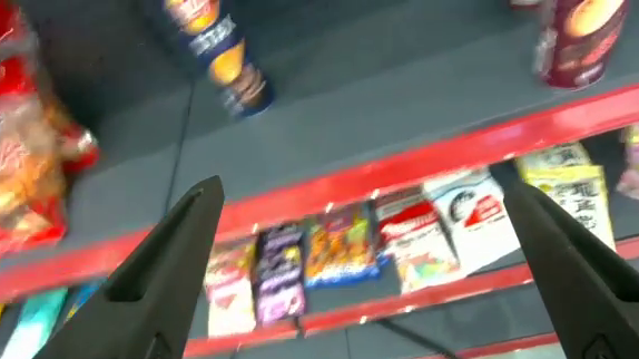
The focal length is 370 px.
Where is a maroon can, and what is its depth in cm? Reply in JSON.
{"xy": [582, 22], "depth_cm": 31.0}
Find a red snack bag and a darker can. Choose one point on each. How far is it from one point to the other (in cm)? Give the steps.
Red snack bag: pixel (23, 180), depth ≈ 50.6 cm
Darker can: pixel (214, 39), depth ≈ 42.4 cm
Difference across the image ≈ 33.4 cm
Depth difference = 50.6 - 42.4 = 8.2 cm
Total distance = sqrt(difference across the image^2 + depth difference^2) = sqrt(33.4^2 + 8.2^2) = 34.4 cm
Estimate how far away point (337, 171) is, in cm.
41.1
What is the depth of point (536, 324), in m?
0.998
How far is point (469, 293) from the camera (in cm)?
73.8
